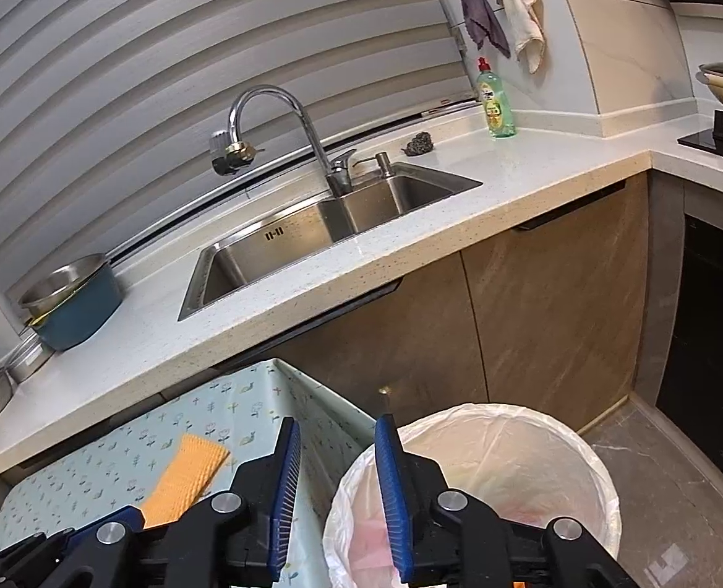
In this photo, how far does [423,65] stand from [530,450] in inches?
42.43

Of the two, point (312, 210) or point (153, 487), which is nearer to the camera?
point (153, 487)

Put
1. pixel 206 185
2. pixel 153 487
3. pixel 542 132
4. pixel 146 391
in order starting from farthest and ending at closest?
1. pixel 206 185
2. pixel 542 132
3. pixel 146 391
4. pixel 153 487

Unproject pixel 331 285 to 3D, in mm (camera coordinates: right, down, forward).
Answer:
(-40, -12, 509)

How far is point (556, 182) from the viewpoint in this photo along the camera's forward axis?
0.549m

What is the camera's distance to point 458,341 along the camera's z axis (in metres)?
0.632

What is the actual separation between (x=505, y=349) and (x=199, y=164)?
0.883 metres

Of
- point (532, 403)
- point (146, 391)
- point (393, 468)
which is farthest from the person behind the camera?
point (532, 403)

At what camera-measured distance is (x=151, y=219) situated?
3.147 ft

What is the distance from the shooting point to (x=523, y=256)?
59.8cm

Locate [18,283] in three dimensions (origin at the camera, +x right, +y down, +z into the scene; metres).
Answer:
(-1.097, -0.072, 0.869)

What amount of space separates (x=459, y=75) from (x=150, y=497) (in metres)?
1.279

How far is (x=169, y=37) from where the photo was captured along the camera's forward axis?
2.507 feet

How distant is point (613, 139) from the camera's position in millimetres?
678

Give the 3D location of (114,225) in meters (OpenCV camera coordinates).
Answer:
(-0.699, -0.216, 0.927)

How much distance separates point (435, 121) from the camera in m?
1.041

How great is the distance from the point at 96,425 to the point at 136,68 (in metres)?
0.891

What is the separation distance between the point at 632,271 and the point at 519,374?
0.367 m

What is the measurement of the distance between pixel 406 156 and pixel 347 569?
98.2 centimetres

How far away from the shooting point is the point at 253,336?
0.505m

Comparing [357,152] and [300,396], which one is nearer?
[300,396]

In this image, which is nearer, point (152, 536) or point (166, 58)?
point (152, 536)

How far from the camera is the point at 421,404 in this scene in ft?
2.188
